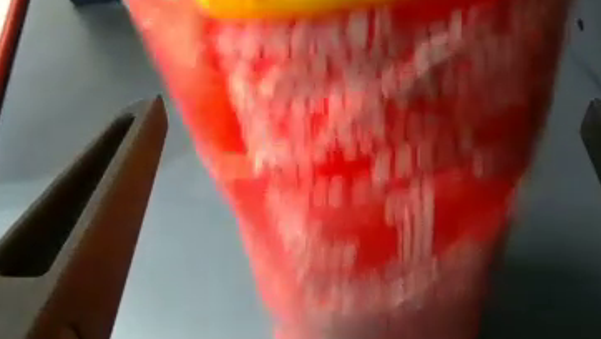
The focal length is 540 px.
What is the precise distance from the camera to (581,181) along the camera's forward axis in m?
0.227

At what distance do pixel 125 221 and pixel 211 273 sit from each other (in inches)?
4.95

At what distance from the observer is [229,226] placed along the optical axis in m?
0.235

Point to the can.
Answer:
(359, 82)

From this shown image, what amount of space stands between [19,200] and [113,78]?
79 millimetres

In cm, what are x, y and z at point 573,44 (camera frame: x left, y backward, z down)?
(-13.6, -25.7, -6.2)

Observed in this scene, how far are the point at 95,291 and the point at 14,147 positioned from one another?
209 mm

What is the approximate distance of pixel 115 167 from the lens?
98 mm

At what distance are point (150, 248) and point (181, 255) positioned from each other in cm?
1.5

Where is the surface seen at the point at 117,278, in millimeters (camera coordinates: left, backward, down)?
(32, -99, 19)

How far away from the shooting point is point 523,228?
0.722 ft

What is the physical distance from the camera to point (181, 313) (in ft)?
0.709

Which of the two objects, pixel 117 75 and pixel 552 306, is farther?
pixel 117 75

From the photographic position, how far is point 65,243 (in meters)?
0.084

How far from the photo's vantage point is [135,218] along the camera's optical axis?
108mm

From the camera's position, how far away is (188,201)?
245 millimetres
